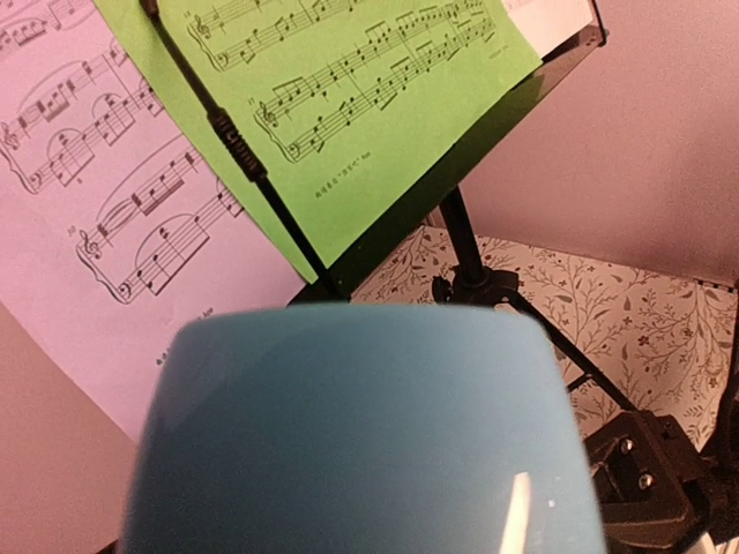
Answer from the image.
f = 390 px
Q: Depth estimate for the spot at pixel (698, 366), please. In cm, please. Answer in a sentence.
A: The estimated depth of the spot at pixel (698, 366) from the camera is 40.7 cm.
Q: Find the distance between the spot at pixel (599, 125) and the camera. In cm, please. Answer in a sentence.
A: Looking through the camera, the spot at pixel (599, 125) is about 51.6 cm away.
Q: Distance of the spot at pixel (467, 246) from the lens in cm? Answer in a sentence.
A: From the lens, the spot at pixel (467, 246) is about 29.6 cm away.
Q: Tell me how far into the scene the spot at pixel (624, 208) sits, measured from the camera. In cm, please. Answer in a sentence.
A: The distance between the lens and the spot at pixel (624, 208) is 57.7 cm.
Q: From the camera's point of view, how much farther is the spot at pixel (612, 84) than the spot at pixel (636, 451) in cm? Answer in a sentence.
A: Measured from the camera, the spot at pixel (612, 84) sits behind the spot at pixel (636, 451) by 32.5 cm.
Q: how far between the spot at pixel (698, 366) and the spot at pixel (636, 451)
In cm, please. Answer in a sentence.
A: The spot at pixel (698, 366) and the spot at pixel (636, 451) sit about 44.6 cm from each other.
